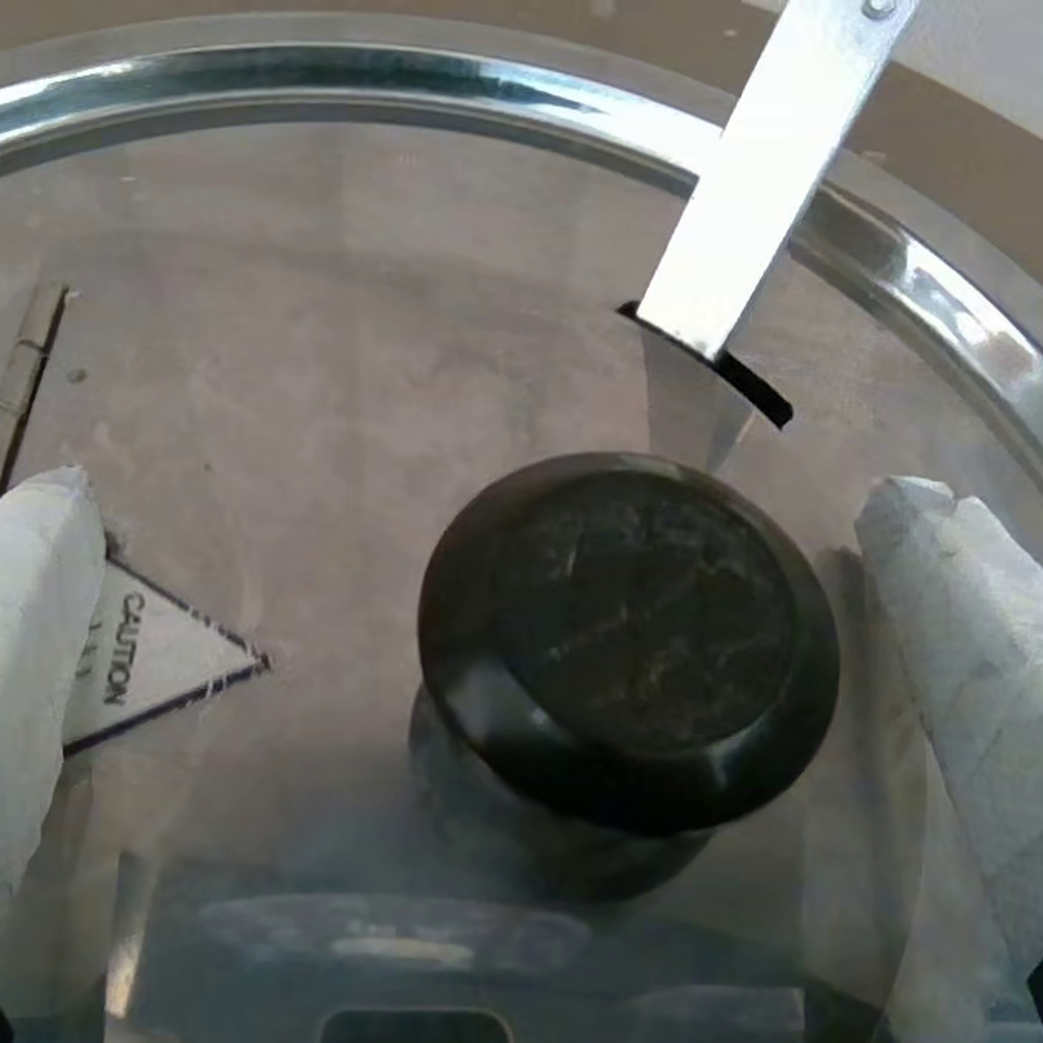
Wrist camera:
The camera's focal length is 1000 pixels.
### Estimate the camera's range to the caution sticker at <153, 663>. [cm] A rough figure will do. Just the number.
12

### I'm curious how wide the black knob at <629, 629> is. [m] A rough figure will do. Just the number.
0.04

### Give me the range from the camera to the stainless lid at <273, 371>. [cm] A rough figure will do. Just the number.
15

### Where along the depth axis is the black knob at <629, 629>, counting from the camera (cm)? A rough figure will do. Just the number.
10

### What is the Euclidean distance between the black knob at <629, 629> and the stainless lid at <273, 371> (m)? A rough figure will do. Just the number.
0.07

